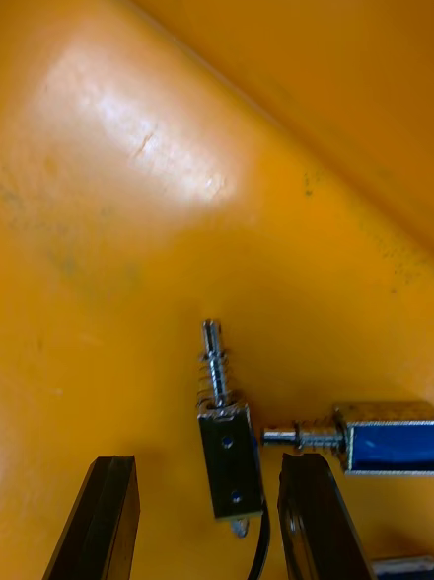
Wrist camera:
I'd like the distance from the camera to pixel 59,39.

104 mm or so.

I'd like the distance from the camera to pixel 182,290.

111 mm or so.

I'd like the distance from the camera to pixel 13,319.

111 mm or so.

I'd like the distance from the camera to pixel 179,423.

114 mm or so.

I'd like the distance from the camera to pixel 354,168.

103 mm or so.

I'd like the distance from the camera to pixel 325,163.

108 mm or so.

